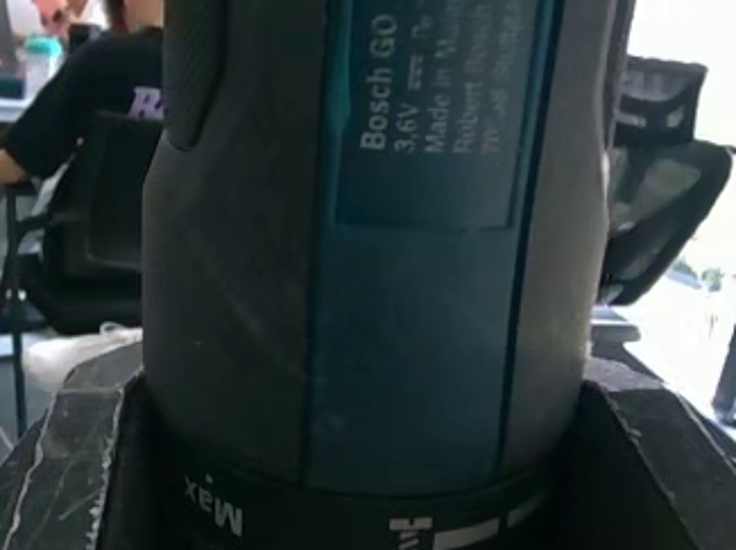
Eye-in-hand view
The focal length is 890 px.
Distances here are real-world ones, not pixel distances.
From the spot at <542, 143> to the spot at <596, 453> it is 3 cm.
The distance of the spot at <3, 533> from the spot at <526, 96> is about 5 cm.
The spot at <528, 159> and the spot at <469, 456> are 2 cm apart.
Measured from the camera, the spot at <469, 456> is 7 cm away.
The depth of the spot at <596, 453> is 8 cm.
